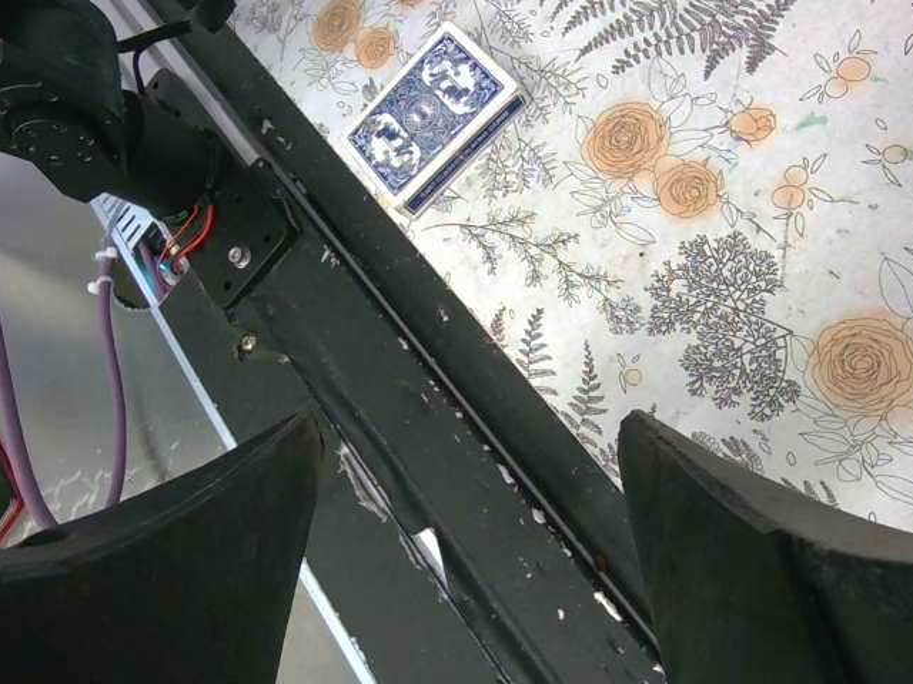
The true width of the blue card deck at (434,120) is 9 cm.
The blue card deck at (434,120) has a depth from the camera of 33 cm.
